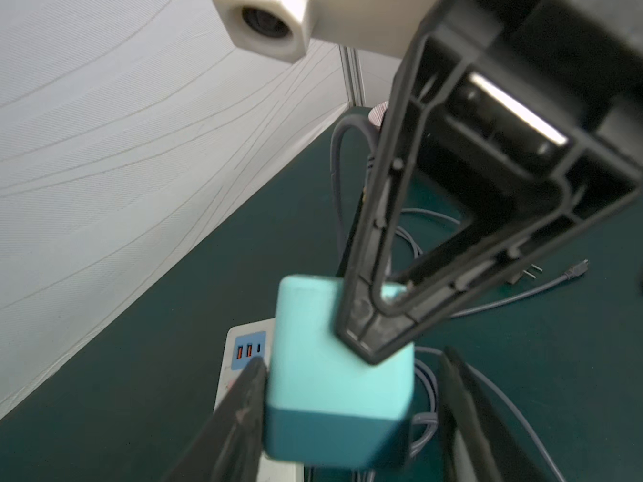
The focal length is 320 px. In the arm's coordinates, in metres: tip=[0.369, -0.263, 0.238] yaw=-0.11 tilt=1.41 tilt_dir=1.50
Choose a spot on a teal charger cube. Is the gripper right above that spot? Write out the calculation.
Teal charger cube: pixel (336, 402)
Where the gripper would land: (339, 376)
Offset right in the image: about 0.000 m
Offset up in the image: about -0.010 m
Image right, in the arm's axes = (cos(yaw), sin(yaw)) = (cos(-0.11), sin(-0.11)) = (0.994, -0.110)
Image up, in the arm's axes = (-sin(yaw), cos(yaw)) = (0.110, 0.994)
Move = offset right * image right + offset up * image up = 0.000 * (0.994, -0.110) + (-0.010) * (0.110, 0.994) = (-0.001, -0.010) m
Target = tip + move = (0.369, -0.263) + (-0.001, -0.010) = (0.368, -0.273) m
Distance to move = sqrt((-0.001)^2 + (-0.010)^2) = 0.010 m
Lined up (within 0.02 m)? 0.010 < 0.02, so yes
